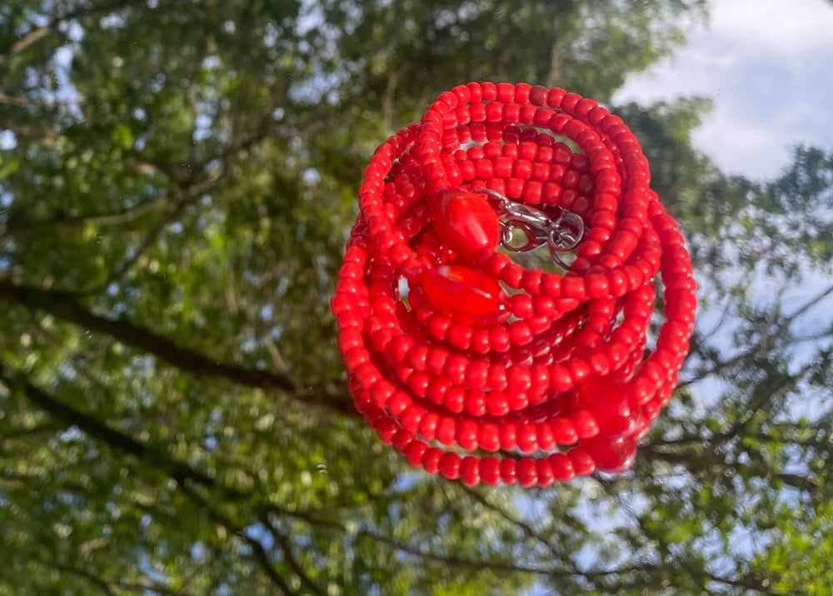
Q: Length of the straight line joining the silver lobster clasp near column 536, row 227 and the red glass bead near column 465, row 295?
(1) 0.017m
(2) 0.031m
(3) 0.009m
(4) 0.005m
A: 2
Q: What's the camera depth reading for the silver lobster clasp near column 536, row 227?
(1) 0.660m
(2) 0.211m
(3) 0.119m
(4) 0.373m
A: 2
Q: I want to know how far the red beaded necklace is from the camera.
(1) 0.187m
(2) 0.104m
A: 1
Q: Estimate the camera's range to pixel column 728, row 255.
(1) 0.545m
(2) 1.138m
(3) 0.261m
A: 3
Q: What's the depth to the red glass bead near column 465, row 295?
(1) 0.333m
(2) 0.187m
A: 2
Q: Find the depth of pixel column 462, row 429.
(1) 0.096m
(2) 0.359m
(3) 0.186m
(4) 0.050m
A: 3
